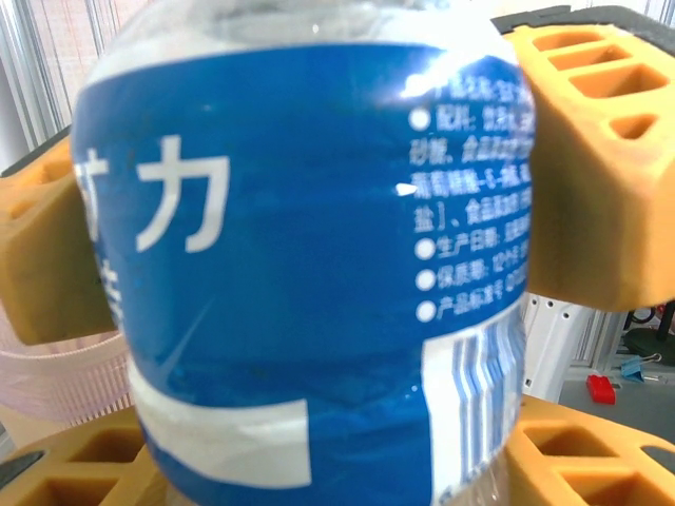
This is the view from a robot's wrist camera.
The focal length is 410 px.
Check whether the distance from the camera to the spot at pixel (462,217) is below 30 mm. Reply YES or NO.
NO

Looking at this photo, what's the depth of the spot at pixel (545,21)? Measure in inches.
In this image, the depth of the spot at pixel (545,21) is roughly 3.4 in.

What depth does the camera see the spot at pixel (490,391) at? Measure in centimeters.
The spot at pixel (490,391) sits 5.6 cm from the camera.

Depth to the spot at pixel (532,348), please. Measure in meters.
In this image, the depth of the spot at pixel (532,348) is roughly 0.442 m.

